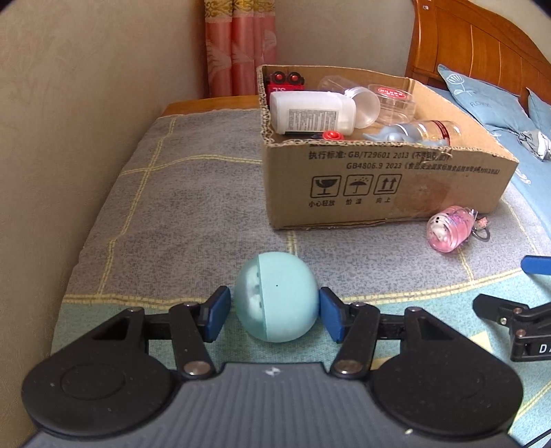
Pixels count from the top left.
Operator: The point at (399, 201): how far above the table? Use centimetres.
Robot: Its height is 2.7 centimetres.
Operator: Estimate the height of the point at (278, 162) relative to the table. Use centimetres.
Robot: It's 6.4 centimetres up.
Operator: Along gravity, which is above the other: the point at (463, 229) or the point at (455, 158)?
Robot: The point at (455, 158) is higher.
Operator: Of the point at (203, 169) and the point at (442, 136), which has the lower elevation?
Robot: It's the point at (203, 169).
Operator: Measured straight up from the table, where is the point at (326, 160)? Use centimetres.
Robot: Its height is 6.5 centimetres.
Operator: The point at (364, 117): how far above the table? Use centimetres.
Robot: Its height is 2.6 centimetres.
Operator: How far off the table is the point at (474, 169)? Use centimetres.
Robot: It's 6.5 centimetres up.
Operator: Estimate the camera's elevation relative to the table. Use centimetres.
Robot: It's 15.5 centimetres up.
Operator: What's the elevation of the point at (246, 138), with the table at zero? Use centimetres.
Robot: Its height is 0.0 centimetres.
